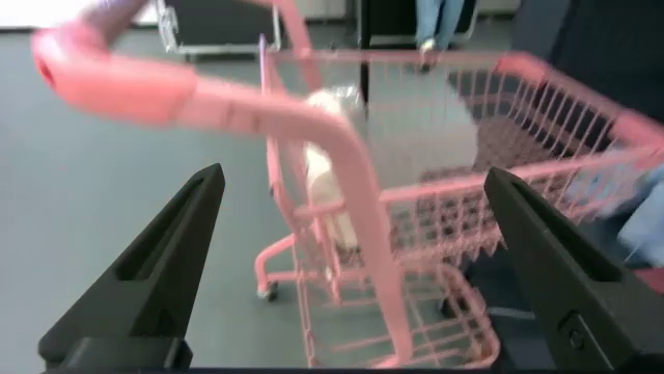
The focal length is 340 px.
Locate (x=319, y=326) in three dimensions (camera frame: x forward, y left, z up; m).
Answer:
(0.938, 0.024, -0.363)

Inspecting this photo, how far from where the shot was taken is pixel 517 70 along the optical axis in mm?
605

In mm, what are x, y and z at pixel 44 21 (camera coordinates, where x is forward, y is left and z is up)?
(2725, 2224, 1350)

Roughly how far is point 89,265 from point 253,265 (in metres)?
0.549

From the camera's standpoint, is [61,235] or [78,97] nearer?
[78,97]

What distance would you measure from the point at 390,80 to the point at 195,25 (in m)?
1.263

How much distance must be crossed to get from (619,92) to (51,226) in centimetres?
171.6

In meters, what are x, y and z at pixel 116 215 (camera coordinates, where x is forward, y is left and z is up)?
(1.307, 0.797, -0.085)

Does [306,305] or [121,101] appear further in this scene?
[306,305]

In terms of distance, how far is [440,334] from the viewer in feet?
2.960

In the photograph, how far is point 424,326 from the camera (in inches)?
36.17

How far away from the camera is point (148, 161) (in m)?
1.543

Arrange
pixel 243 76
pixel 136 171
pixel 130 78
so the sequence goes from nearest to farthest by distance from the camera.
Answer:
pixel 130 78 < pixel 136 171 < pixel 243 76

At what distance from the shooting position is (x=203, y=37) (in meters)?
2.195

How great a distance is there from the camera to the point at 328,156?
0.246m

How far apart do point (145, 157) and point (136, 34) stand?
1.857m

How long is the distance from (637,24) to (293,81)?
1.831 m

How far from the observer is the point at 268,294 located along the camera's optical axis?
1.006 meters

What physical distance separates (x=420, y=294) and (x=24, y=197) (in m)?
1.537

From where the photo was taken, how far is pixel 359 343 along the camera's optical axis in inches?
35.51

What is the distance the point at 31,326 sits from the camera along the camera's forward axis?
99.0cm

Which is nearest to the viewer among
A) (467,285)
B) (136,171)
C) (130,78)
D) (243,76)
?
(130,78)

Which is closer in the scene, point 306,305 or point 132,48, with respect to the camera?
point 306,305
